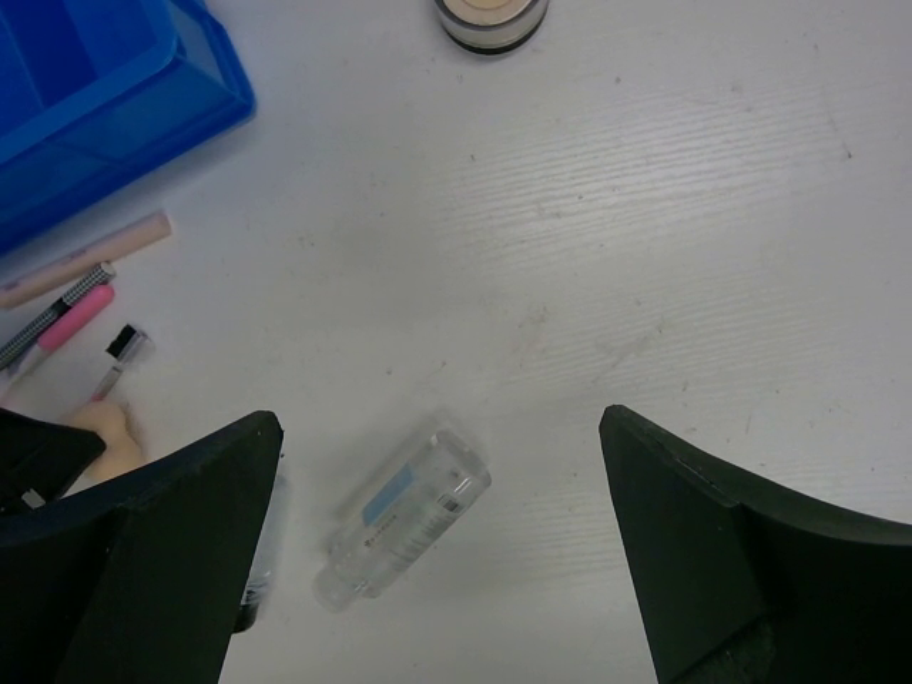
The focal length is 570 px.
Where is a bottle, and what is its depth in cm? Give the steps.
Position in the image: (445, 478)
Endpoints: (319, 602), (471, 450)
Apparent span = sqrt((471 - 319)^2 + (602 - 450)^2) = 215 px
Physical span: about 12.0 cm
Distance from the camera = focal length * physical span / apparent span = 570 * 12.0 / 215 = 31.8 cm
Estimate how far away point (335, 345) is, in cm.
33.2
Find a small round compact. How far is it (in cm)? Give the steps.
Position in the image: (489, 27)
Endpoints: (443, 27), (537, 27)
Apparent span = 537 - 443 = 94 px
Physical span: about 4.9 cm
Distance from the camera = focal length * physical span / apparent span = 570 * 4.9 / 94 = 29.7 cm
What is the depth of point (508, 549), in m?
0.327
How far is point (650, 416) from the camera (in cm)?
31.0
